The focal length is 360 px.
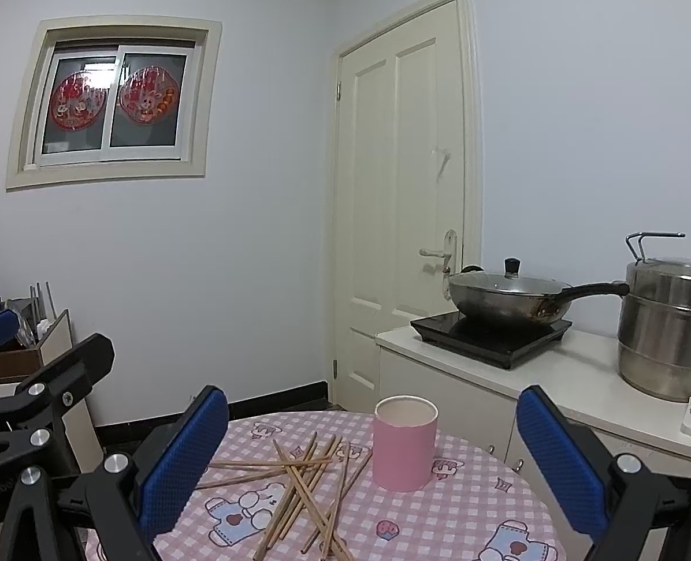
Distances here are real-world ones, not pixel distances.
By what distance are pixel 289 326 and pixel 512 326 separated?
1389 mm

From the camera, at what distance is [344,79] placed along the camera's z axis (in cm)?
172.3

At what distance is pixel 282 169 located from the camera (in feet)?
5.844

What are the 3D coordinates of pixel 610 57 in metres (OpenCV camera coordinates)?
(0.740, -0.651, 0.655)

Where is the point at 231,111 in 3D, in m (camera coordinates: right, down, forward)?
(-0.582, -0.845, 1.585)

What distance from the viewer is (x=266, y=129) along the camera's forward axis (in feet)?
5.583

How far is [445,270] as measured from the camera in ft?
4.207

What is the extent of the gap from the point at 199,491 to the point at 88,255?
1.399 meters

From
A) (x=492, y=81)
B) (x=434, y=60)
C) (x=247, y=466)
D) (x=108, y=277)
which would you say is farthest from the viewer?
(x=108, y=277)

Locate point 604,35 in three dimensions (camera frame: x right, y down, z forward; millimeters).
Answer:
(737, -732, 646)

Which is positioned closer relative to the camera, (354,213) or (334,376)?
(354,213)

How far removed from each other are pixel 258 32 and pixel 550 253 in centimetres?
179.8

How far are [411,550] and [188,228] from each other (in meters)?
1.597

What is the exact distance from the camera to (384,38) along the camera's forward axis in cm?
143.8

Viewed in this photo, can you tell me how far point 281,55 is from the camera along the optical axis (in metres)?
1.668

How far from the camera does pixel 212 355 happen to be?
169.9cm

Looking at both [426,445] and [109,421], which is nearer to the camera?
[426,445]

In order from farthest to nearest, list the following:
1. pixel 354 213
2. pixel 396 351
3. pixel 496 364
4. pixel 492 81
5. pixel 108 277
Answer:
pixel 354 213 > pixel 108 277 > pixel 492 81 > pixel 396 351 > pixel 496 364

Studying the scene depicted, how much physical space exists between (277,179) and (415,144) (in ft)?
2.485

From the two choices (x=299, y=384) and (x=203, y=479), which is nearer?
(x=203, y=479)

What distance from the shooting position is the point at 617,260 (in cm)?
75.2

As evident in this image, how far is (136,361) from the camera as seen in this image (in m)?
1.477

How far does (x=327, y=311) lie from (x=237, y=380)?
63.3cm
